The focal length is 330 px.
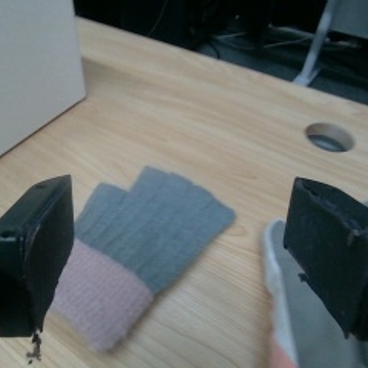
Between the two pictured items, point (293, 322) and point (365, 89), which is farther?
point (365, 89)

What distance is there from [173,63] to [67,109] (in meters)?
0.169

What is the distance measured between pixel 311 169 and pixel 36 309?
310 mm

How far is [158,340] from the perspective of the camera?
21.3 centimetres

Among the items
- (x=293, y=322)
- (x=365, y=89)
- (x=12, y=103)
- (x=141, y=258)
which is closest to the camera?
(x=293, y=322)

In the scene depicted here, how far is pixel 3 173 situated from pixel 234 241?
218 millimetres

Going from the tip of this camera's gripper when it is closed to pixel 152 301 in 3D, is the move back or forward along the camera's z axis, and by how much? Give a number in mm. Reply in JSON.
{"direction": "forward", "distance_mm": 118}

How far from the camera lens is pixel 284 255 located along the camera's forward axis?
0.239 meters

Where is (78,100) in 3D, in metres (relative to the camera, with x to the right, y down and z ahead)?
(-0.123, -0.097, 0.376)

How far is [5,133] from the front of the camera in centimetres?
30.2

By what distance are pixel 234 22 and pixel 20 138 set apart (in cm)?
185.5

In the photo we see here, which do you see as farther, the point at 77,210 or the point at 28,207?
the point at 77,210

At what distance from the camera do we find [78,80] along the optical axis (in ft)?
1.189

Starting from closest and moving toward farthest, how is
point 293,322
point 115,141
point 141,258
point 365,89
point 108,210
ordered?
point 293,322 < point 141,258 < point 108,210 < point 115,141 < point 365,89

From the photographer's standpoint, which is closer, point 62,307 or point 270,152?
point 62,307

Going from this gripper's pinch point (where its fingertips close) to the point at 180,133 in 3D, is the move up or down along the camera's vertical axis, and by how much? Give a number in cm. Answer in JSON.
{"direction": "up", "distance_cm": 6.2}

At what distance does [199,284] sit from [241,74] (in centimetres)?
30.9

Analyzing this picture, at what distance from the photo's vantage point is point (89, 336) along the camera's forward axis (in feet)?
0.651

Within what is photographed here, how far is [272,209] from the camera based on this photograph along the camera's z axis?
0.976 feet

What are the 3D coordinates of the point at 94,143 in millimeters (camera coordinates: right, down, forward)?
(-93, -42, 337)

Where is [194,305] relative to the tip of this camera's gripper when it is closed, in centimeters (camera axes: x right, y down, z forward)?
(1.0, 7.6, 11.9)

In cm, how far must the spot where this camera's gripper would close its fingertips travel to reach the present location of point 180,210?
16.1

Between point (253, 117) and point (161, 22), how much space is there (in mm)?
1230

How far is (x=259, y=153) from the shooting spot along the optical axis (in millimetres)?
346

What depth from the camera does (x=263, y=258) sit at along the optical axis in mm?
262

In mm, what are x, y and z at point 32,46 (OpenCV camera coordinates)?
(-139, -126, 291)

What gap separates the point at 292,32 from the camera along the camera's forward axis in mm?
1924
